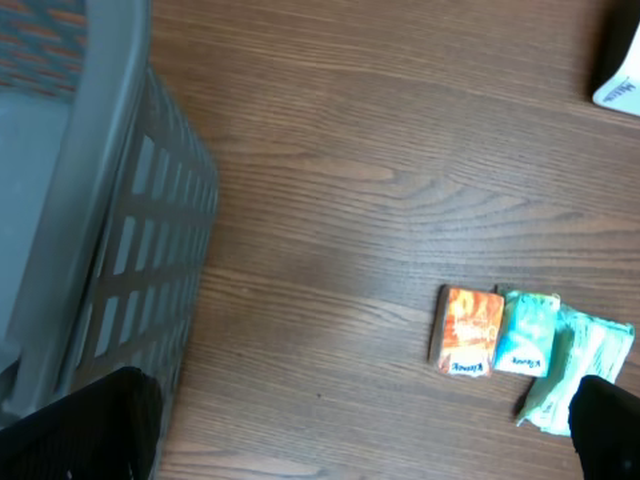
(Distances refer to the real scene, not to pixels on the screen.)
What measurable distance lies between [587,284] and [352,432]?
26.3 centimetres

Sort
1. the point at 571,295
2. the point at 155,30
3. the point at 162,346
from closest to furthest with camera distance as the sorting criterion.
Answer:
1. the point at 162,346
2. the point at 571,295
3. the point at 155,30

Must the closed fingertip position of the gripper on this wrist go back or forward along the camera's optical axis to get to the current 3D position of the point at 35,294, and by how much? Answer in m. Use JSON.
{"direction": "forward", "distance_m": 0.027}

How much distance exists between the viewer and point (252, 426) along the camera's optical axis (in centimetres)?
40.5

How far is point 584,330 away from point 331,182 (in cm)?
26.0

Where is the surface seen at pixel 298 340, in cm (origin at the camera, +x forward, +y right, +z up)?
(40.4, -1.9, -9.3)

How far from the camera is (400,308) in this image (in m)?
0.40

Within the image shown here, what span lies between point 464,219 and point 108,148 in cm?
33.7

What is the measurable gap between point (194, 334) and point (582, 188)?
39.1 centimetres

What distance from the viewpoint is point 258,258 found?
1.338 ft

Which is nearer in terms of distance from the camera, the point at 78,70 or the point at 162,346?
the point at 162,346

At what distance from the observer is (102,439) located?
3.30 inches

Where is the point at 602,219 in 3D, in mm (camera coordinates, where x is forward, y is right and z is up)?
(391, 271, 20)

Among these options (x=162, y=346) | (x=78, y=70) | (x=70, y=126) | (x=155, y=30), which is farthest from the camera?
(x=155, y=30)

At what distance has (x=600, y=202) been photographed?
0.39 meters

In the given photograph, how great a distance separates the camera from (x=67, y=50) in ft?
0.97

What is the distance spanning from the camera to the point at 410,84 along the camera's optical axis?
40.5cm

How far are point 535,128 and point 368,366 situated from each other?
0.28 m

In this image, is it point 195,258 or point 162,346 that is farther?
point 195,258

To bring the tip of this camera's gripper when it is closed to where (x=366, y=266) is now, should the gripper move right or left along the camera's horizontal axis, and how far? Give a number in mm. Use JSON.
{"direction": "right", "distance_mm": 35}

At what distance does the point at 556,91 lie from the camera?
397 mm

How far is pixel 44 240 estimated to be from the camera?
0.398ft

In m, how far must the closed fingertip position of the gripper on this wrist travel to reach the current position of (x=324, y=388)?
0.32

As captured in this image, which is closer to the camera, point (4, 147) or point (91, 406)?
point (91, 406)

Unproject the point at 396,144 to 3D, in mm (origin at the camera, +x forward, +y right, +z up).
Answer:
(404, 73, 90)

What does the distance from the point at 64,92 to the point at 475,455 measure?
0.48 metres

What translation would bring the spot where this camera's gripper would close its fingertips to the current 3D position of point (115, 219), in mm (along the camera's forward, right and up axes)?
(83, -88, 42)
